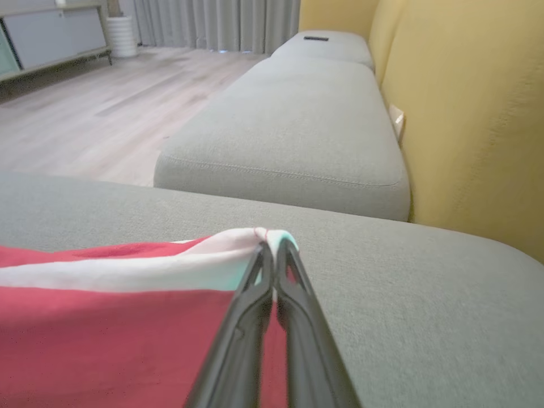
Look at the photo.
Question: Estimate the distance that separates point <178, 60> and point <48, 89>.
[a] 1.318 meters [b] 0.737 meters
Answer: [a]

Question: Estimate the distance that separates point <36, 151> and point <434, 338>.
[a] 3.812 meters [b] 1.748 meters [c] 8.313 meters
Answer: [b]

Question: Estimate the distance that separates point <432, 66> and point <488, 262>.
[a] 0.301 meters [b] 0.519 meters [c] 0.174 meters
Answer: [b]

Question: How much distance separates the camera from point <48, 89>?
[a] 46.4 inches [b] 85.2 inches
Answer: [b]

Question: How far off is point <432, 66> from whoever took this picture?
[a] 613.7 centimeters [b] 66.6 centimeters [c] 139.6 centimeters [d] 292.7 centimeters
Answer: [b]

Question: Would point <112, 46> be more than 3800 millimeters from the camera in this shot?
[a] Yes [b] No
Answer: [b]

